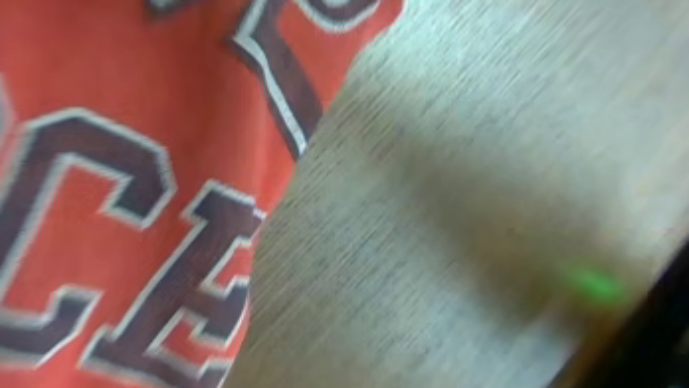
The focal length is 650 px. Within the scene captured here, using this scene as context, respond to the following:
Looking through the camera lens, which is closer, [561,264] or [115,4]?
[115,4]

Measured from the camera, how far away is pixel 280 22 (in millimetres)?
123

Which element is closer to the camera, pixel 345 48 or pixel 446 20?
pixel 345 48

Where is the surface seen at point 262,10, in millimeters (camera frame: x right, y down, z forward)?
(-15, -34, 119)

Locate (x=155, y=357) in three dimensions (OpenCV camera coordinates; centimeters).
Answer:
(-4.0, 3.5, 13.3)

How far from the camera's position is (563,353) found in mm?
330

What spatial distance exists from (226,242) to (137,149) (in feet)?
0.094

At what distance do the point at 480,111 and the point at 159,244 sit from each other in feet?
0.499

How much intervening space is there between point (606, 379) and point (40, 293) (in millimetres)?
329

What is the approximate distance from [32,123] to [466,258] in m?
0.192

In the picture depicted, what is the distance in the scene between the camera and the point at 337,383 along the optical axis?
0.236 m

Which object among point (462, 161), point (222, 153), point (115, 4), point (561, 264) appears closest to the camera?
point (115, 4)

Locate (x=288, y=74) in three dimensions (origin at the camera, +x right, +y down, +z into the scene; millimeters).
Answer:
(-12, -24, 130)

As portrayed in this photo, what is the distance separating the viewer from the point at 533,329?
1.008 ft

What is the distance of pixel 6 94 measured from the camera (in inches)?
3.78

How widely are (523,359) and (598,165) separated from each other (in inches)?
3.75

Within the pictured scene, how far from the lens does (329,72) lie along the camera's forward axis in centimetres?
14.0

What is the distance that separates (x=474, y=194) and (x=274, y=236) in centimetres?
9.0

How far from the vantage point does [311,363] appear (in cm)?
22.5

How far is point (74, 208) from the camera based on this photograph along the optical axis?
0.111 m

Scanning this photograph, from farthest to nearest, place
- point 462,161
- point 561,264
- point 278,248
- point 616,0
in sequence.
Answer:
1. point 561,264
2. point 616,0
3. point 462,161
4. point 278,248

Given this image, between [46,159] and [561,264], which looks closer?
[46,159]

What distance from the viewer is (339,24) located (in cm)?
13.7
